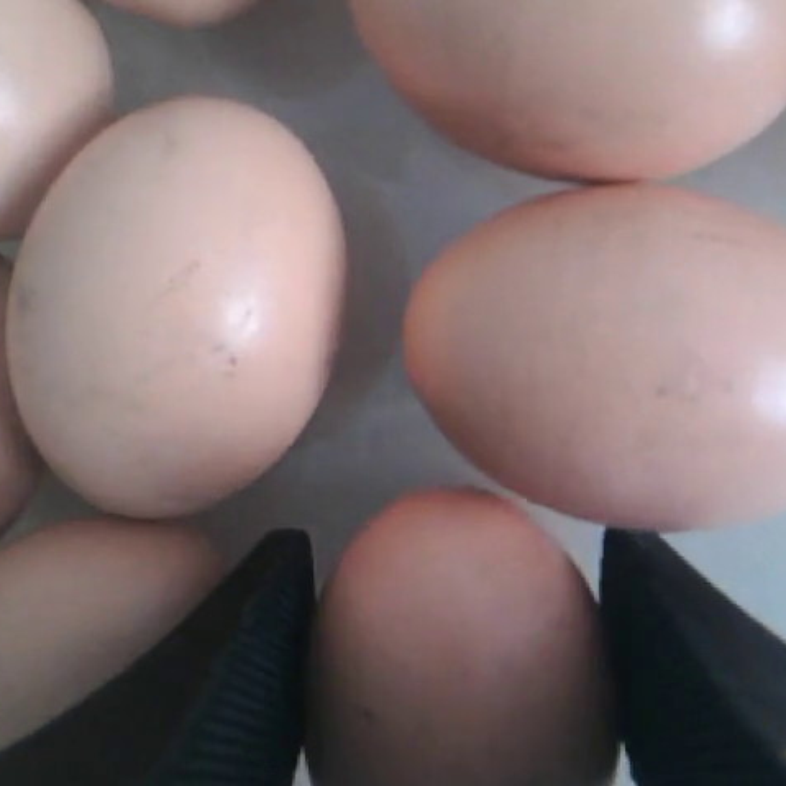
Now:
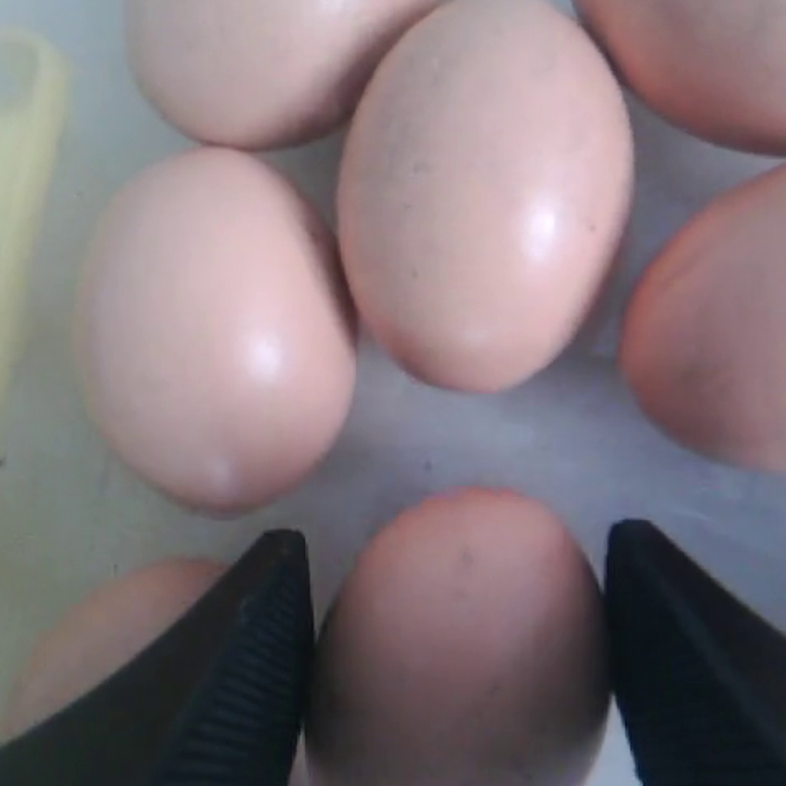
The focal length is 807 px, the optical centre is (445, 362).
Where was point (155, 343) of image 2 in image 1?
out of view
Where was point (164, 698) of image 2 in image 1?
on the gripper
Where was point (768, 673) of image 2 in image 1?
on the gripper
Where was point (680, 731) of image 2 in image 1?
on the gripper
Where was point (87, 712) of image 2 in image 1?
on the gripper
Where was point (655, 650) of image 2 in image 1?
on the gripper
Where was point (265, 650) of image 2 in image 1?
on the gripper
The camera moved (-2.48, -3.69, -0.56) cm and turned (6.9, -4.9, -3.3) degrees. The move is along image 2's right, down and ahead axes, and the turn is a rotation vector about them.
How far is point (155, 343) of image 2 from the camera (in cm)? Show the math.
Match in image 1: out of view, so can't triangulate
Depth ≈ 11.1 cm
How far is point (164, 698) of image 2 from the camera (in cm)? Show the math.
Match in image 1: it moves with the camera, so can't triangulate
Depth ≈ 7.6 cm
